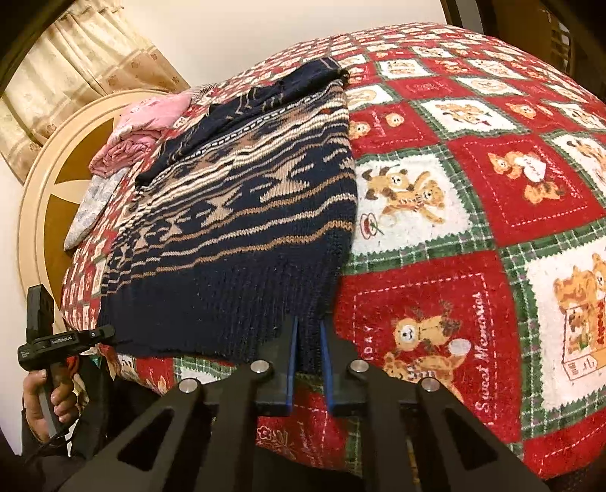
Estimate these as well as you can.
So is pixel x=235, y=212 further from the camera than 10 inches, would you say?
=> No.
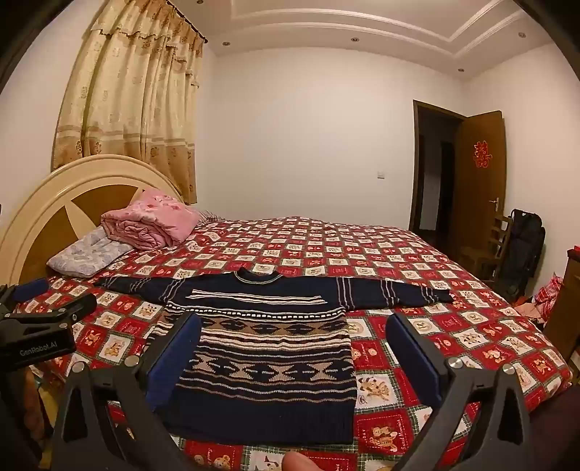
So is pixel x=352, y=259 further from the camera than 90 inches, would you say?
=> No.
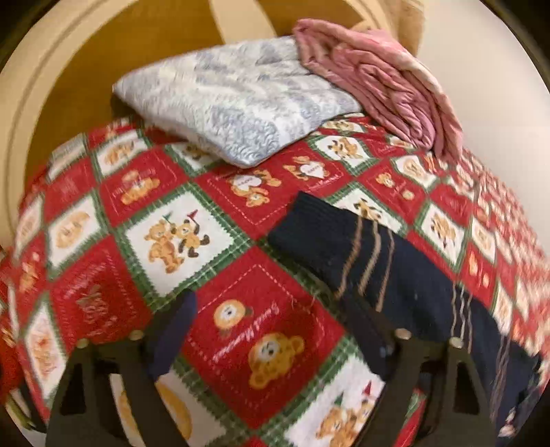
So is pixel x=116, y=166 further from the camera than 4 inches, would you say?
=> Yes.
